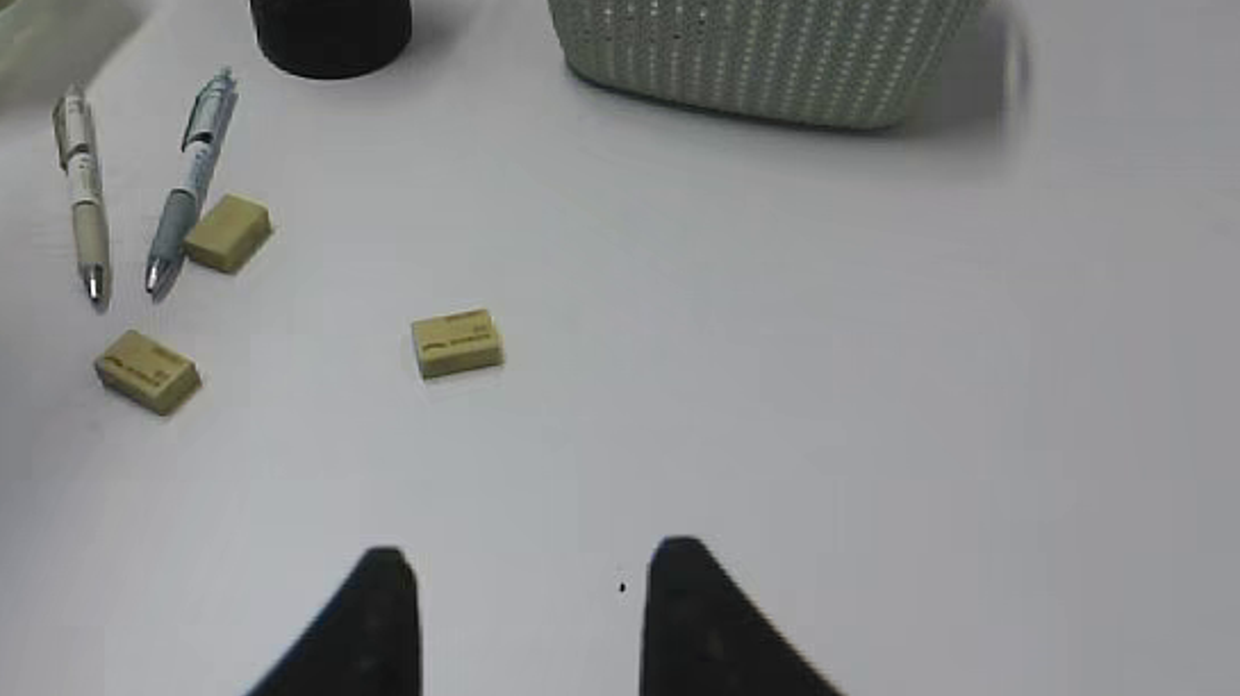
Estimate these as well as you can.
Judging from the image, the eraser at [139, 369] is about 3.5 cm long.
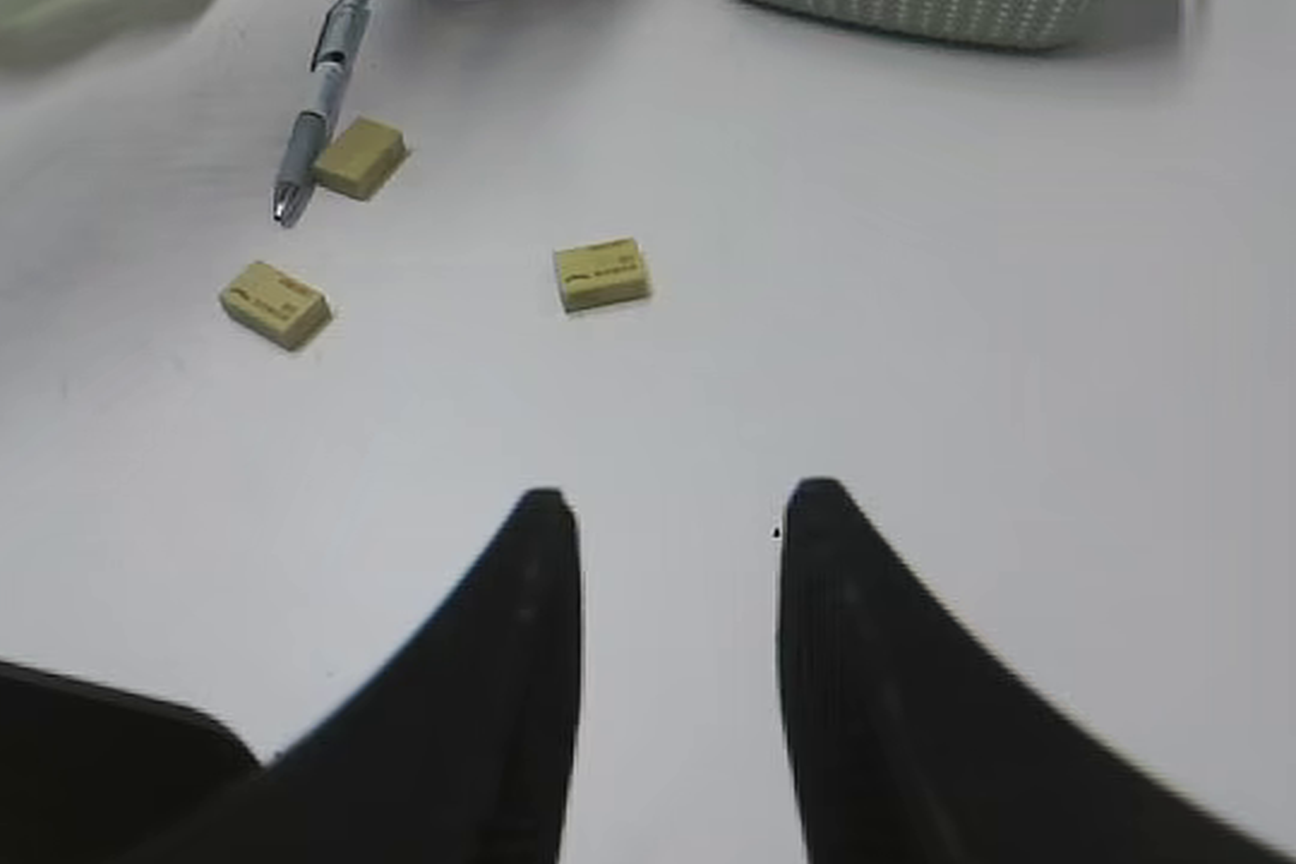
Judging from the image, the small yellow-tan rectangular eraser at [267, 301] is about 3.4 cm long.
